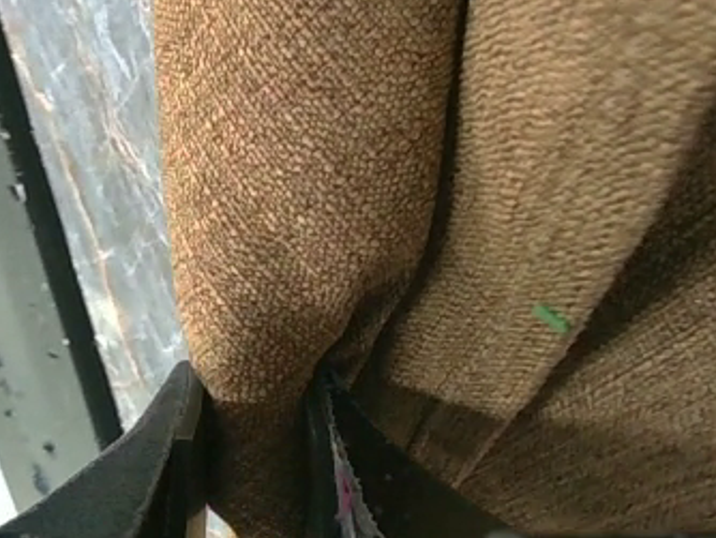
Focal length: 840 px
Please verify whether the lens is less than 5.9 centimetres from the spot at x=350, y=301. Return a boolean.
False
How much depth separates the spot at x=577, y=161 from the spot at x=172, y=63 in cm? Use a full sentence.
The spot at x=172, y=63 is farther from the camera than the spot at x=577, y=161 by 2.2 centimetres.
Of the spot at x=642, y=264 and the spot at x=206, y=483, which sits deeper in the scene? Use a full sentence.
Comparing the spot at x=206, y=483 and the spot at x=642, y=264, the more distant object is the spot at x=206, y=483.
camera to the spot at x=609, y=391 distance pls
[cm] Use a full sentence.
The spot at x=609, y=391 has a depth from the camera of 10.6 centimetres.
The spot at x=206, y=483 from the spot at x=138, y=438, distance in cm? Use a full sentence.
As the crow flies, the spot at x=206, y=483 to the spot at x=138, y=438 is 2.2 centimetres.
